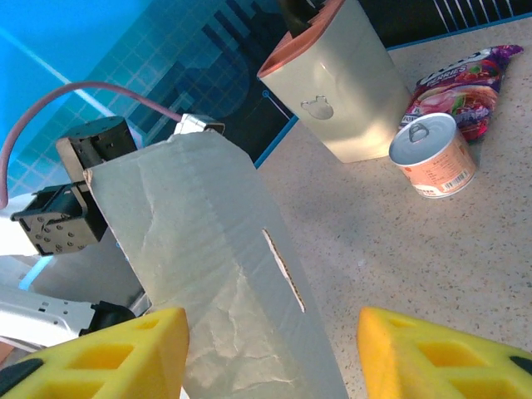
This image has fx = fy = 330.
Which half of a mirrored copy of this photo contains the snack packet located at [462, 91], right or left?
left
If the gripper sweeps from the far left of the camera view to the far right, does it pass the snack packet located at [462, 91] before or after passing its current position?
after
